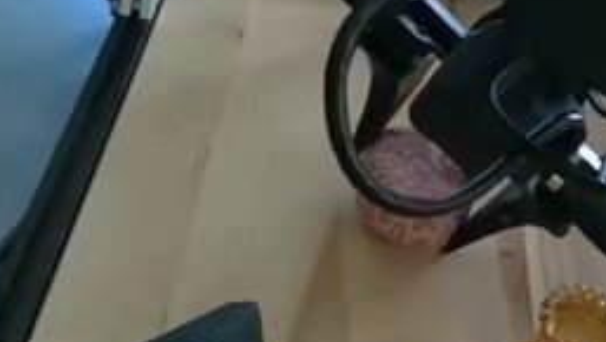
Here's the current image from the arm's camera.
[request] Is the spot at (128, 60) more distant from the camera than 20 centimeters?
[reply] Yes
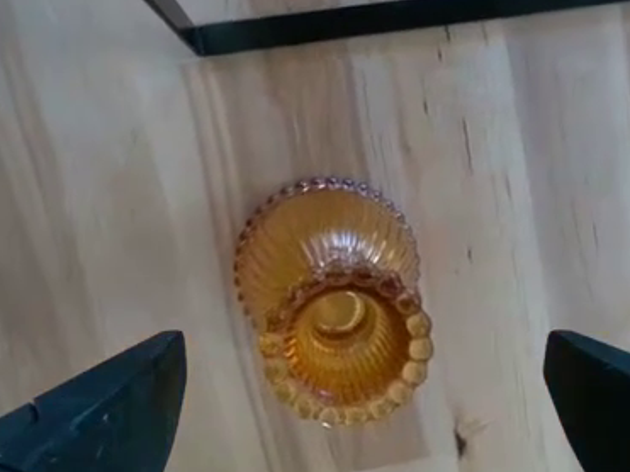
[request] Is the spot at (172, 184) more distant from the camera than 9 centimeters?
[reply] Yes
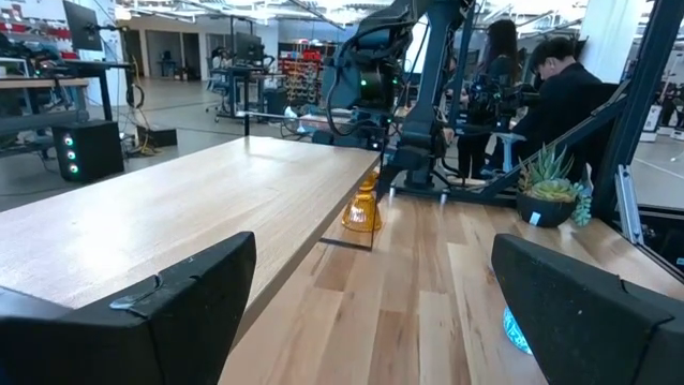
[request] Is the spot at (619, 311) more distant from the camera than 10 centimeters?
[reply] No
